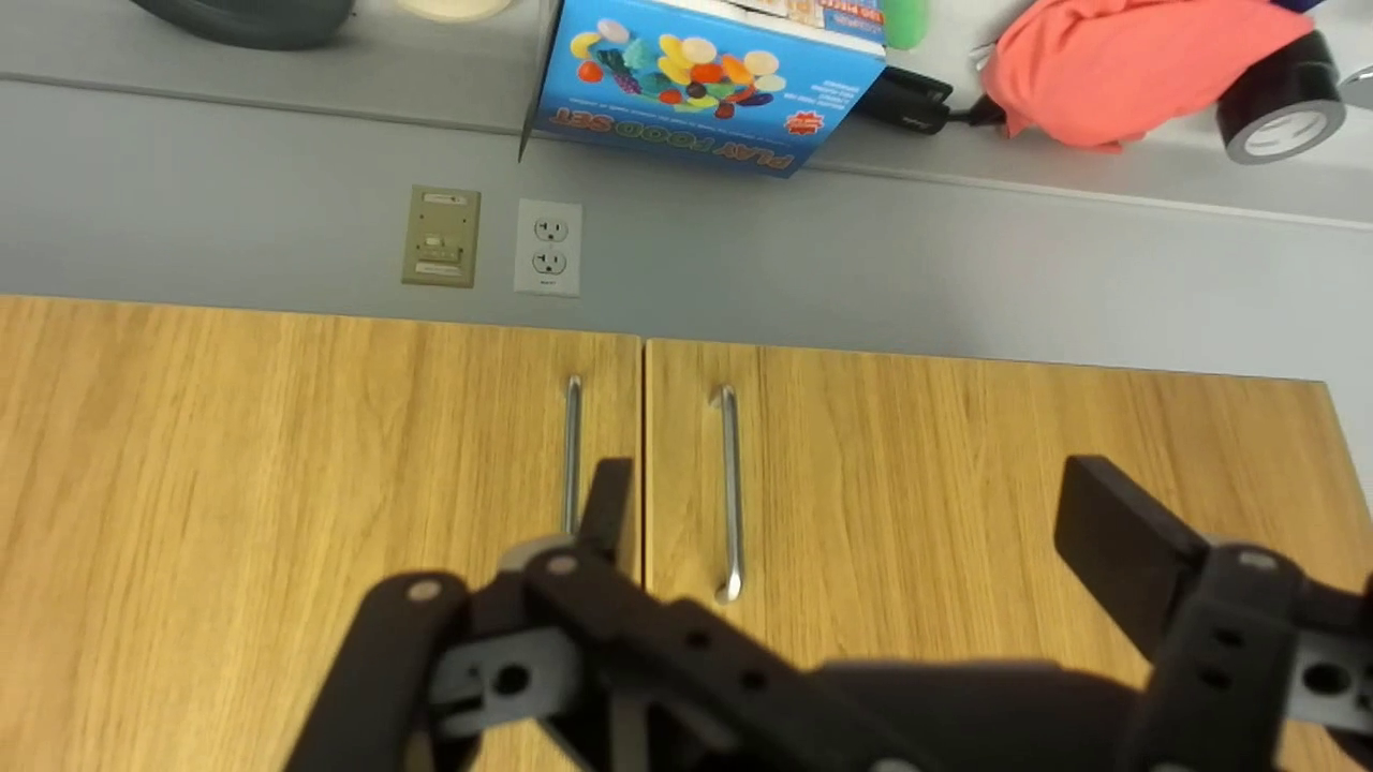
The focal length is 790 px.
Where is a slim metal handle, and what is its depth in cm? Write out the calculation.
Position in the image: (732, 588)
Endpoints: (729, 603), (733, 389)
Size in pixels = √((733 - 729)² + (603 - 389)²) = 214 px
Physical size ≈ 10.6 cm
Distance from the camera = focal length · physical size / size in pixels = 790 · 10.6 / 214 = 39.1 cm
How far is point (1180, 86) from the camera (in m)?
0.873
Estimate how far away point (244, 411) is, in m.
0.369
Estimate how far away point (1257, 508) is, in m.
0.469
